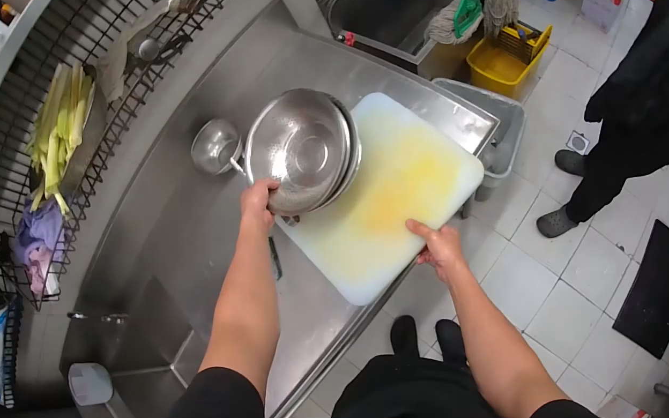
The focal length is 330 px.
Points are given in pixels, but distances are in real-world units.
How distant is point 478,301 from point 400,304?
1.002 meters

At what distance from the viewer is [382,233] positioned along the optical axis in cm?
65.0

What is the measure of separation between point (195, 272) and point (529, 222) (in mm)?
1348

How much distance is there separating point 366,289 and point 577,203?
3.683 ft

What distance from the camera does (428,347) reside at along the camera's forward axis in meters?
1.330

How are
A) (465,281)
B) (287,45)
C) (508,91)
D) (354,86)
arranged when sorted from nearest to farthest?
(465,281) → (354,86) → (287,45) → (508,91)

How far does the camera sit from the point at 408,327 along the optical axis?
4.547ft

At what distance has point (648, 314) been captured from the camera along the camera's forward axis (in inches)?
38.28

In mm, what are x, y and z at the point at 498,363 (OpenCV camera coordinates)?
(215, 207, 363)

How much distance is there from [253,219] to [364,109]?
375 millimetres

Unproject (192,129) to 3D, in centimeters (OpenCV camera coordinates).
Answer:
(-40.9, -22.7, 86.0)

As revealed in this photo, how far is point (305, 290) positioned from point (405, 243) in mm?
258

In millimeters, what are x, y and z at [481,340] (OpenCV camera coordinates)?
(210, 192, 416)

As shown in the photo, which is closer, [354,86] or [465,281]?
[465,281]

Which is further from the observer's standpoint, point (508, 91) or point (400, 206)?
point (508, 91)

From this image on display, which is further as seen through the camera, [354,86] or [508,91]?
[508,91]

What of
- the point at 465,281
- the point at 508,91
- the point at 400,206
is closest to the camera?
the point at 465,281

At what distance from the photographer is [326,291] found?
707mm

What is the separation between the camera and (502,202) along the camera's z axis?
135.6cm

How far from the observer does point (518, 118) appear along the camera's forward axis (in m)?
1.036

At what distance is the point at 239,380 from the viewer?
0.966 ft

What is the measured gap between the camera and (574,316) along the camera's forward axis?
1143 mm

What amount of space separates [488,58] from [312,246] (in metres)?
1.539
